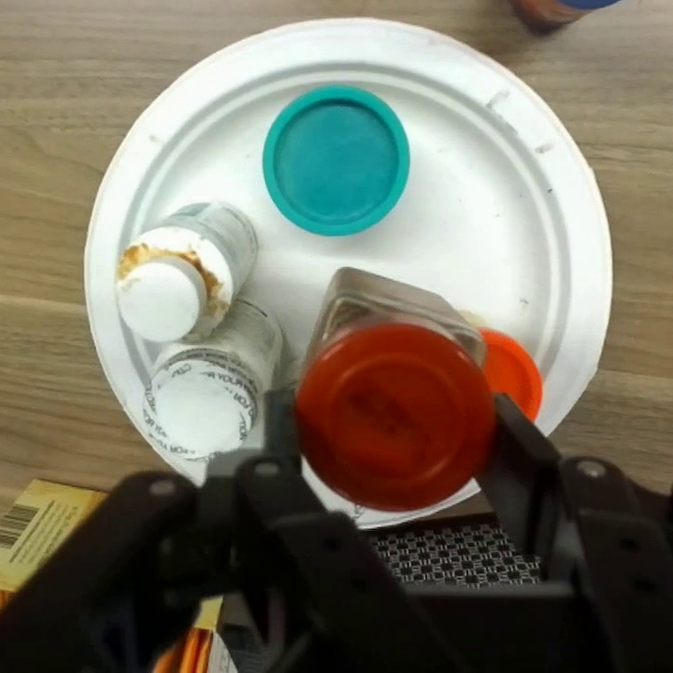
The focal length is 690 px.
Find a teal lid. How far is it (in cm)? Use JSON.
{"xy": [337, 150], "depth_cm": 23.7}
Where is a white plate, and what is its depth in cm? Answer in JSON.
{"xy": [491, 235], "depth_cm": 29.0}
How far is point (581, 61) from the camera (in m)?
0.268
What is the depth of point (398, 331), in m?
0.148
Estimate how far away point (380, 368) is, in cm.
14.8
